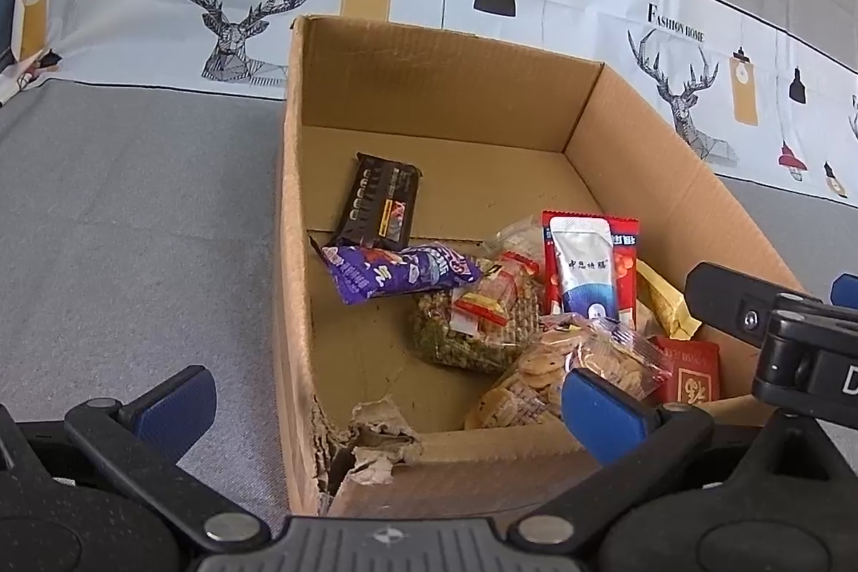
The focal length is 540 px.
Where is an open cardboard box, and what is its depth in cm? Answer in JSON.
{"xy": [443, 109], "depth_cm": 45.6}
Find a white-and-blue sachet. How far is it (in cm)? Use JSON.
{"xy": [583, 278], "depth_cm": 30.5}
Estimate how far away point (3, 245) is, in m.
0.313
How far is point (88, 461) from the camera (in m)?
0.076
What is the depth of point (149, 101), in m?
0.477
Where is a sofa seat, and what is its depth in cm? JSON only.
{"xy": [85, 224], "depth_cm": 34.9}
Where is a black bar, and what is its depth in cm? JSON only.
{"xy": [382, 199], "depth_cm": 37.4}
